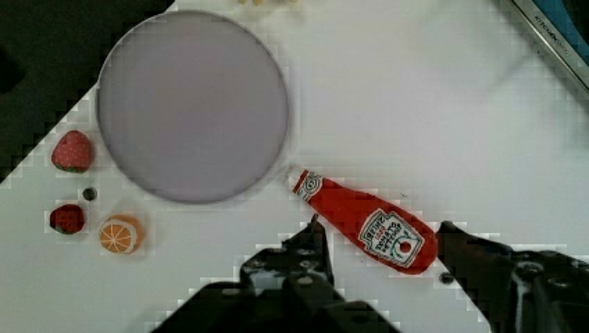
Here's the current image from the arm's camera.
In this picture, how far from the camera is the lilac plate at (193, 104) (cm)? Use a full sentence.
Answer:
Judging by eye, the lilac plate at (193, 104) is 54.6 cm from the camera.
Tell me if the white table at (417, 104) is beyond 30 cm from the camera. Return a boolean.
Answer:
true
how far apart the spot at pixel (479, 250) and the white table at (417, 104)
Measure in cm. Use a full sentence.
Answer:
Between the spot at pixel (479, 250) and the white table at (417, 104), the distance is 44.1 cm.
